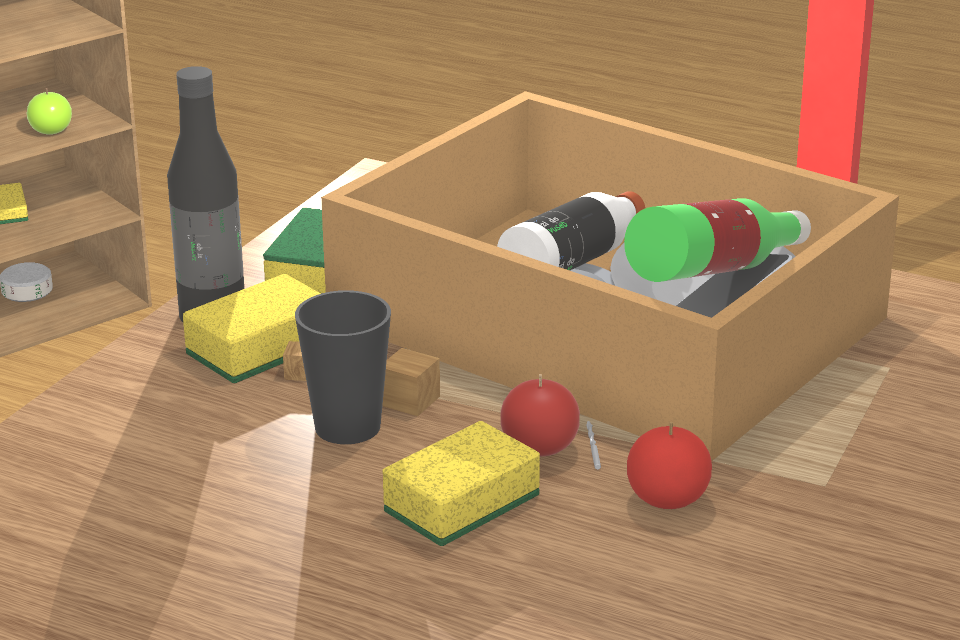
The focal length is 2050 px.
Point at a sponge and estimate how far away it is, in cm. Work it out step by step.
Position in the image: (461, 482)
Opposite edges: (394, 516), (531, 448)
Apparent size = √((531 - 394)² + (516 - 448)²) = 153 px
True size ≈ 11.7 cm
Distance = focal length × true size / apparent size = 2050 × 11.7 / 153 = 156.8 cm
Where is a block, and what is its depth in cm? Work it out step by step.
Position in the image: (411, 381)
Opposite edges: (409, 413), (415, 352)
Apparent size = √((415 - 409)² + (413 - 352)²) = 61 px
True size ≈ 5.1 cm
Distance = focal length × true size / apparent size = 2050 × 5.1 / 61 = 171.4 cm
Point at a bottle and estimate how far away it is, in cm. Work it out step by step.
Position in the image: (574, 229)
Opposite edges: (562, 205), (587, 261)
Apparent size = √((587 - 562)² + (261 - 205)²) = 61 px
True size ≈ 5.3 cm
Distance = focal length × true size / apparent size = 2050 × 5.3 / 61 = 178.1 cm
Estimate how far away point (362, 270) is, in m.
1.776
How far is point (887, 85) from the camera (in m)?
4.253
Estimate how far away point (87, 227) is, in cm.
329.7
